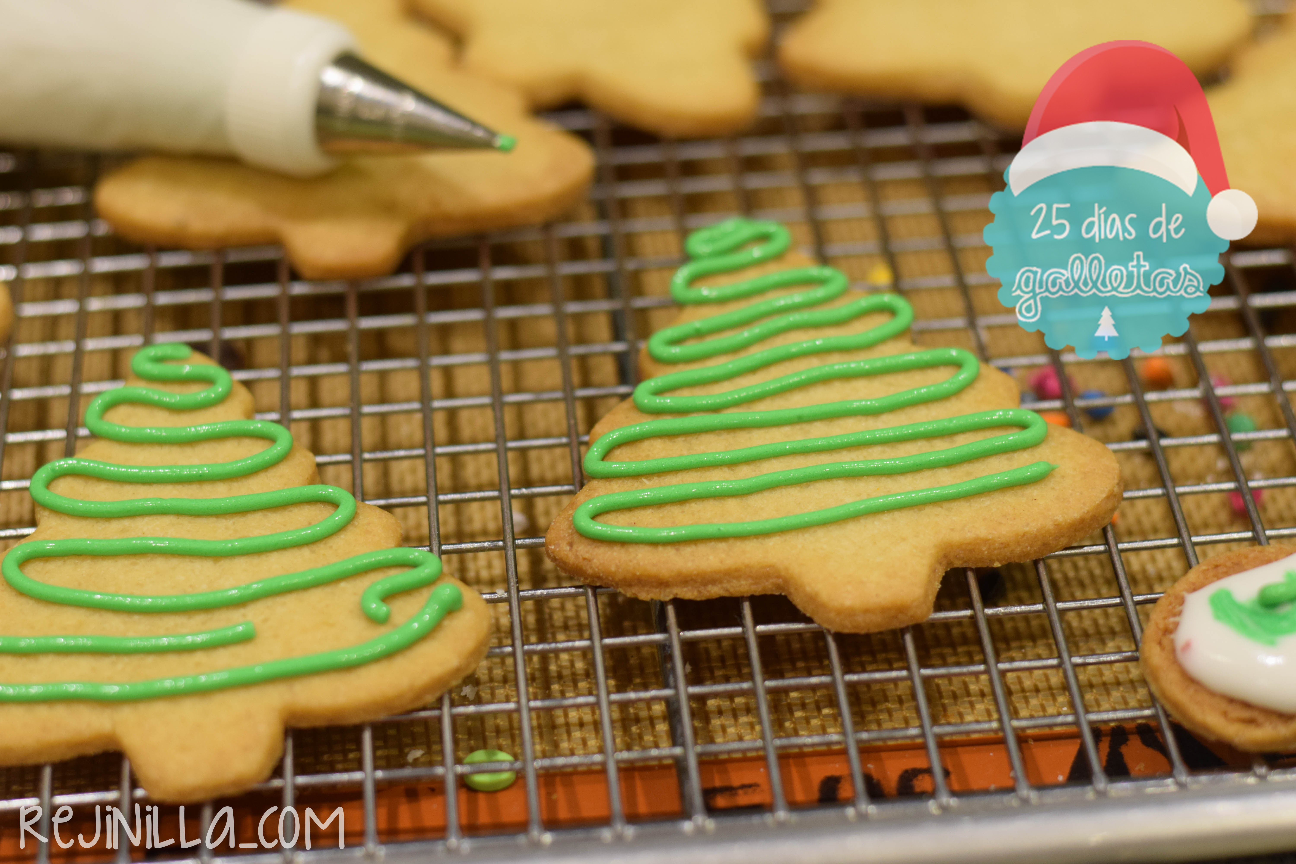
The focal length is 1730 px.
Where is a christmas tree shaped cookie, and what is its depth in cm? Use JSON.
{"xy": [818, 450], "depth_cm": 23.1}
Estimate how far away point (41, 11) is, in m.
0.251
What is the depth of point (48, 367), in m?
0.260
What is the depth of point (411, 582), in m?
0.219
